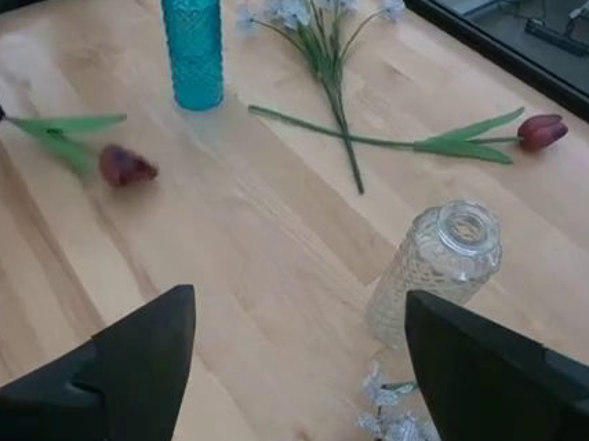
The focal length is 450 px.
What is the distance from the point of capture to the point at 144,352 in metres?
0.07

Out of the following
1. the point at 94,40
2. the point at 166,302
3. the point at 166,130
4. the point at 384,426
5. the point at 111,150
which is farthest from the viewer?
the point at 94,40

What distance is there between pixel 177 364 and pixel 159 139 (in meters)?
0.40

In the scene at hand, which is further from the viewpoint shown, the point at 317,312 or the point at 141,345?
the point at 317,312

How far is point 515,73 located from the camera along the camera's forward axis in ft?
1.84

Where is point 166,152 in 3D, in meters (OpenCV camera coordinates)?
(-0.129, -0.068, 0.439)

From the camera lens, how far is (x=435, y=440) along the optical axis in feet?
0.83

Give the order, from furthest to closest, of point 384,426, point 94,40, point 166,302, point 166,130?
1. point 94,40
2. point 166,130
3. point 384,426
4. point 166,302

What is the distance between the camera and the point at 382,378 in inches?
13.18

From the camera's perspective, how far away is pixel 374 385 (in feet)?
1.07

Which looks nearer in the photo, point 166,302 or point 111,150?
point 166,302

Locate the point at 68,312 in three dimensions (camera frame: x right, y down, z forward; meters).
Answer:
(-0.178, 0.072, 0.335)

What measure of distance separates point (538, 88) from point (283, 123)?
313 mm

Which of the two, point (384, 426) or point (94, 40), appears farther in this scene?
point (94, 40)

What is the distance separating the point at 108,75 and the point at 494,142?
434 mm

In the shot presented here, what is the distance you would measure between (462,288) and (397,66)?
365 mm

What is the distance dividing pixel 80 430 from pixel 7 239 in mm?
385

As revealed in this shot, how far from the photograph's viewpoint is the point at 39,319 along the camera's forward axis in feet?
1.08

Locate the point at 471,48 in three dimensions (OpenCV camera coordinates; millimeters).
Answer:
(224, -219, 586)

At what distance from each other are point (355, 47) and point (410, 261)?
376 millimetres

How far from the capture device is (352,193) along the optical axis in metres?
0.43

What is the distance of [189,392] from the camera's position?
0.31 m

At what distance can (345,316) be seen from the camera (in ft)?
1.18
